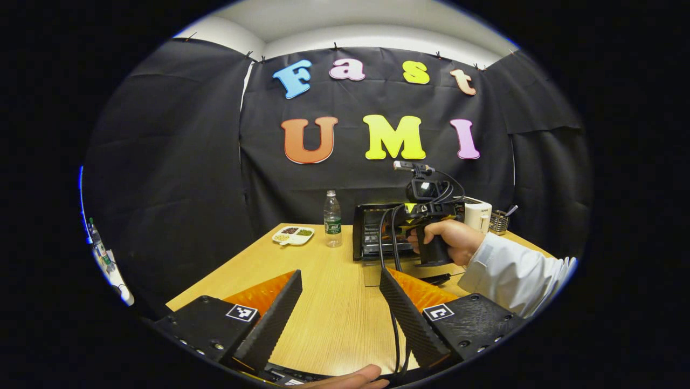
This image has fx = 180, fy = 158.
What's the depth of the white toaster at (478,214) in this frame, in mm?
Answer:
It's roughly 445 mm from the lens.
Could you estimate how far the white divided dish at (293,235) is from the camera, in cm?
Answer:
Roughly 62.8 cm from the viewpoint.
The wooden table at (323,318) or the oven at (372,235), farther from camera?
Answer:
The oven lies farther out.
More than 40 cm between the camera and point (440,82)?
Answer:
Yes
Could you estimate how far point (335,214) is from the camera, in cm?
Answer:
About 57.7 cm.
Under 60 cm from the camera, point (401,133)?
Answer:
No
